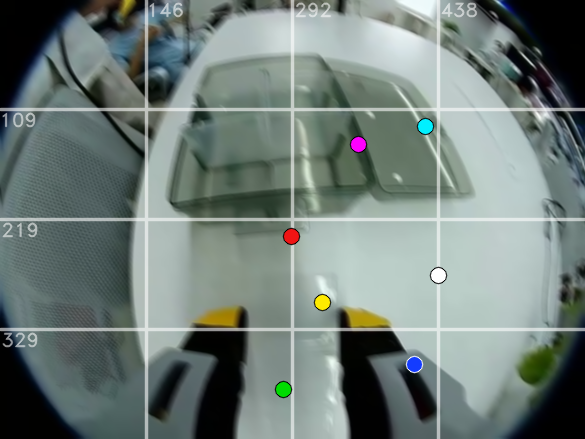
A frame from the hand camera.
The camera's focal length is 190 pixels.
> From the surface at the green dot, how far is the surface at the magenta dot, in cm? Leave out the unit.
17.8
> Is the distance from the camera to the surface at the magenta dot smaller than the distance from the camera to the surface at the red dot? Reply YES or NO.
YES
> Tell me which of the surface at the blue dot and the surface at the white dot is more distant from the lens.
surface at the white dot
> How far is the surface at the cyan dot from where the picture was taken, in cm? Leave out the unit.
14.6
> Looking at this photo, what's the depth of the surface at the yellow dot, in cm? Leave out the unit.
12.2
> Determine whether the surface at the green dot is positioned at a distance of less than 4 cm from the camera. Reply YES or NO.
NO
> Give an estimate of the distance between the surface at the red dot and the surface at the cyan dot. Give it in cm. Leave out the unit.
17.6
